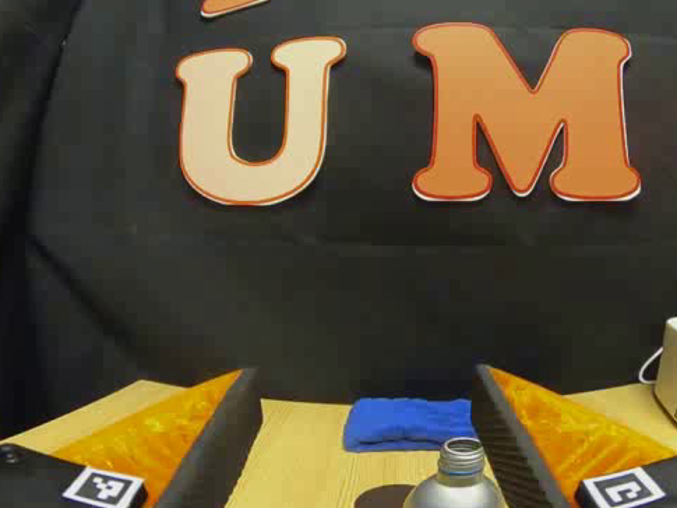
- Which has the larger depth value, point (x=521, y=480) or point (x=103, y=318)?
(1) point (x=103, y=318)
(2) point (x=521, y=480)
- 1
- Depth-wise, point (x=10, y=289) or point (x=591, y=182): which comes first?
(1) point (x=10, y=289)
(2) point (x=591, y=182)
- 2
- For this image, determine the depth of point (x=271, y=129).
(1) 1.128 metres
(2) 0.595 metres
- 2
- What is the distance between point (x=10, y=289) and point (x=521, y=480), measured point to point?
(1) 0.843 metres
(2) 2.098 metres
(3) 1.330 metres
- 1
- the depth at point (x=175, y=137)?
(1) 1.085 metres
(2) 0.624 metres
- 2
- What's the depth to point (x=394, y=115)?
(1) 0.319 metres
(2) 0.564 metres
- 2
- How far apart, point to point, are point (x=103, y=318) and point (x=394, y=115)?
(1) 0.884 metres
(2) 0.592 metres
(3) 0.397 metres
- 2
